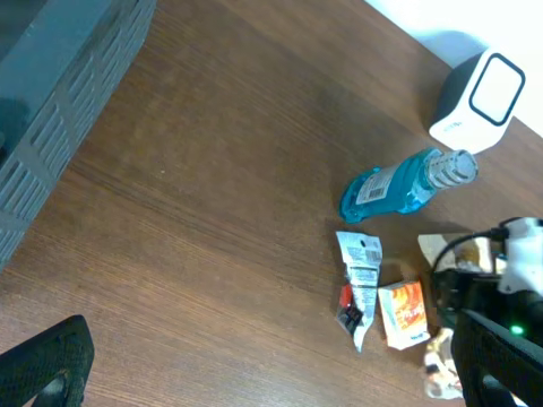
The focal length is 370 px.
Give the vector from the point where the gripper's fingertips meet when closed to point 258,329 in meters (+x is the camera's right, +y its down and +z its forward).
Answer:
(-0.014, 0.107, 0.315)

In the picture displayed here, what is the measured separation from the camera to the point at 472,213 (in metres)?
0.557

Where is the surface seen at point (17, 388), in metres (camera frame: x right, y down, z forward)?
(-0.048, 0.035, 0.069)

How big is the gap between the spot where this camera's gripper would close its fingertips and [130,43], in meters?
0.295

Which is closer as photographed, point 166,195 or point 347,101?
point 166,195

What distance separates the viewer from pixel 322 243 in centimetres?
45.5

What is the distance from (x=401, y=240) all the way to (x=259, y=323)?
226mm

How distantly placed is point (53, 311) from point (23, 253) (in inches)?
2.38

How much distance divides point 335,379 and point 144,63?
1.396ft

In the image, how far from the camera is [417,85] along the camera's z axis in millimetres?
553

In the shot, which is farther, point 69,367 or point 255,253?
point 255,253

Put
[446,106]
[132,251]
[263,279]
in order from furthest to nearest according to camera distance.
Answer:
[446,106] > [263,279] > [132,251]

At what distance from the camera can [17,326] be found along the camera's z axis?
12.99 inches

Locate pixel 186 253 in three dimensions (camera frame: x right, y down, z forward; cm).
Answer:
(-9.1, 5.4, 39.4)

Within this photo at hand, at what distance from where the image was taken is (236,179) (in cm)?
42.6

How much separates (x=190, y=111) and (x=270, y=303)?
0.779ft

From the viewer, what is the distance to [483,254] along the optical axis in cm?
53.2

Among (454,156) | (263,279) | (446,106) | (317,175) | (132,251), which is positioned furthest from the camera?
(446,106)

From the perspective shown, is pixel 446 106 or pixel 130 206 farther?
pixel 446 106

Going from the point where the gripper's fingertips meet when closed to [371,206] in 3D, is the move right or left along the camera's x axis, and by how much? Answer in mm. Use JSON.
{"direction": "right", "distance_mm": 112}

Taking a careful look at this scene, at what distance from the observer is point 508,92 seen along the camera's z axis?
50.6cm

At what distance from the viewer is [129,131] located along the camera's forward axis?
390mm

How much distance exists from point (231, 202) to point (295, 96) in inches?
6.49

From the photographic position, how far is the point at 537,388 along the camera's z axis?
0.065m

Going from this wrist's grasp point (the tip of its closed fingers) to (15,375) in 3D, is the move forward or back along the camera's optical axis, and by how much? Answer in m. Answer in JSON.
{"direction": "back", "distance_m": 0.026}

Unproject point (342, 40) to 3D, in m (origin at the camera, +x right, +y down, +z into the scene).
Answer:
(0.099, -0.229, 0.513)

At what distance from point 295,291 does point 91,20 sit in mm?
342
